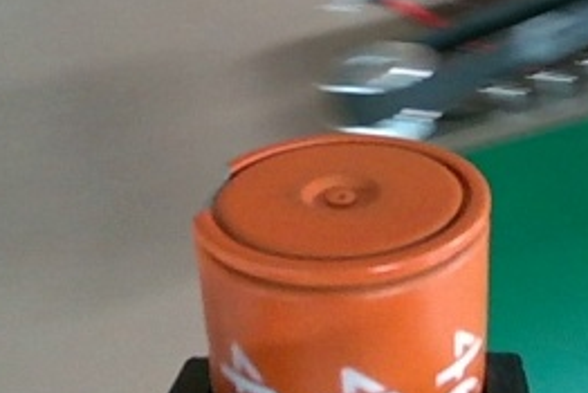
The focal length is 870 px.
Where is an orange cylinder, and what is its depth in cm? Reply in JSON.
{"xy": [340, 241], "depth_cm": 11.8}
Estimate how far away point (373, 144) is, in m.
0.145
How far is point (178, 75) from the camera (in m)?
0.293
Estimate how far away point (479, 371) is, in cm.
13.0
